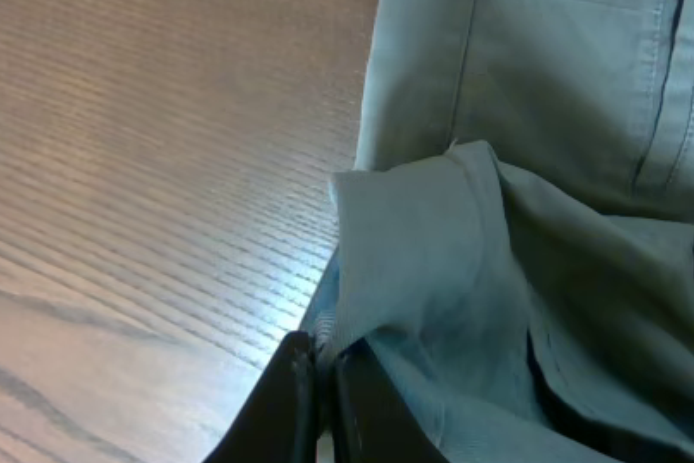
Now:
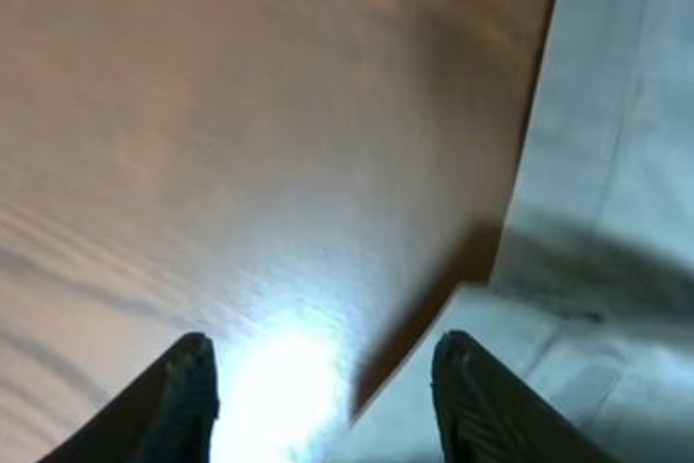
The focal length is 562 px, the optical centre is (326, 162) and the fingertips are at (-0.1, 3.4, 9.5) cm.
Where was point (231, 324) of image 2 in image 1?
[180, 326]
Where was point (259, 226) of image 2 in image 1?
[196, 220]
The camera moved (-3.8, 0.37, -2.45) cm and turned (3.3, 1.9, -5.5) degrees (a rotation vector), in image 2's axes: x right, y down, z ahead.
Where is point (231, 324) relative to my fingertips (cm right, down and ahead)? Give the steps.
Match in image 1: (180, 326)
Lens distortion: small
With the camera's turn undone = (180, 326) rotated by (-3.3, -1.9, 5.5) degrees = (140, 347)
Shift in x = 140 - 231 = -91 px
Pixels from centre = 140 - 326 = -186 px
Depth = (focal length × move right - pixels from centre × move ahead) / shift = (562 × (-3.8) - (-186) × (-2.45)) / (-91) = (-2135.6 - 455.7) / (-91) = -2591.3 / (-91) = 28.5 cm
Right of the camera = (x - centre x) × depth / focal length = (231 - 326) × 28.5 / 562 = -4.8 cm
Down from the camera = (y - centre y) × depth / focal length = (324 - 162) × 28.5 / 562 = 8.2 cm
From the fingertips = (right, down, depth) - fingertips = (-4.8, 8.2, 28.5) - (-0.1, 3.4, 9.5) = (-4.7, 4.8, 19.0) cm
If I closed now, would that point be between the fingertips? no
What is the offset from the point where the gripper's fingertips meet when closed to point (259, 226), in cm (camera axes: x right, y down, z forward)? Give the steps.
Match in image 1: (196, 220)
Lens distortion: small
With the camera's turn undone = (196, 220) rotated by (-3.3, -1.9, 5.5) degrees = (169, 240)
Shift in x = 169 - 259 = -90 px
Pixels from centre = 169 - 326 = -157 px
Depth = (focal length × move right - pixels from centre × move ahead) / shift = (562 × (-3.8) - (-157) × (-2.45)) / (-90) = (-2135.6 - 384.65) / (-90) = -2520.25 / (-90) = 28.0 cm
Right of the camera = (x - centre x) × depth / focal length = (259 - 326) × 28.0 / 562 = -3.3 cm
Down from the camera = (y - centre y) × depth / focal length = (226 - 162) × 28.0 / 562 = 3.2 cm
From the fingertips = (right, down, depth) - fingertips = (-3.3, 3.2, 28.0) - (-0.1, 3.4, 9.5) = (-3.2, -0.2, 18.5) cm
If I closed now, would that point be between the fingertips? no
